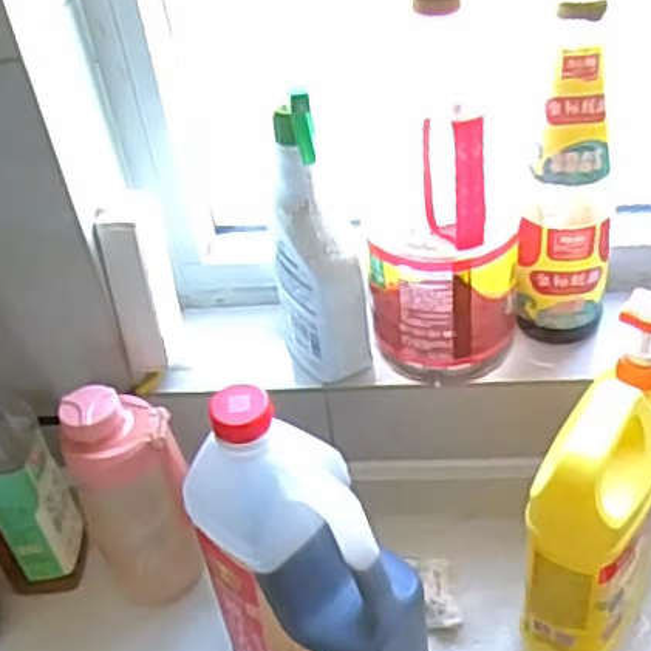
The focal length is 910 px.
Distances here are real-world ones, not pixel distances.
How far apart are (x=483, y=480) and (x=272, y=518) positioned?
301 mm

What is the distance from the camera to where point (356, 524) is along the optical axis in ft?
1.751

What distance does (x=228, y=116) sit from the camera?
2.497 ft

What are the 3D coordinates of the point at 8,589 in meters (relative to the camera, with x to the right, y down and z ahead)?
(-0.263, 0.219, 0.762)

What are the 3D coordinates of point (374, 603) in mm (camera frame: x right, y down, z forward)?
(30, 168, 549)

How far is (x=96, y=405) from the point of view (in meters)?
0.646

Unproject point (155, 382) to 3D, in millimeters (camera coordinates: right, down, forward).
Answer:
(-138, 46, 741)

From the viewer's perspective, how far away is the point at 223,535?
54.9 centimetres

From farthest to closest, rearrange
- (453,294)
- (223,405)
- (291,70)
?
(291,70), (453,294), (223,405)

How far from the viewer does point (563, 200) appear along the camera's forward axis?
726mm

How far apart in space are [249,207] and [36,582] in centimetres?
36.5

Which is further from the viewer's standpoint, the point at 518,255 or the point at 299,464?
the point at 518,255

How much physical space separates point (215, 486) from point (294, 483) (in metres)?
0.049

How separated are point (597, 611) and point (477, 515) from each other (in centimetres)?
20.1

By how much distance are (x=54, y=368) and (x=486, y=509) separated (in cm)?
38.1

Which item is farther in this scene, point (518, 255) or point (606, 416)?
point (518, 255)

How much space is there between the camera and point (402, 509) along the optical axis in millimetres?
774

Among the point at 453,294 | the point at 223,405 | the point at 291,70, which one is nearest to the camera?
the point at 223,405

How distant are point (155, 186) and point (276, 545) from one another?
33.1cm

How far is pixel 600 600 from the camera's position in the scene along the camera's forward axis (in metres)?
0.591

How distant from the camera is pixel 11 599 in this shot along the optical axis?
76.5cm

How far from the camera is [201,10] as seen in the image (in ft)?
2.327

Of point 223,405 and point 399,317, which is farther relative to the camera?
point 399,317
